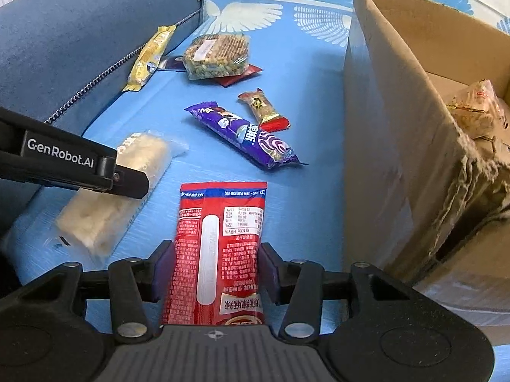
- If a printer prints this photo starting from its top edge, which of the red packet at (251,69) or the purple candy pack gets printed first?
= the red packet
- In a depth visualization where nearer surfaces are drawn brighter, which would appear darker, the red packet at (251,69) or the purple candy pack?
= the red packet
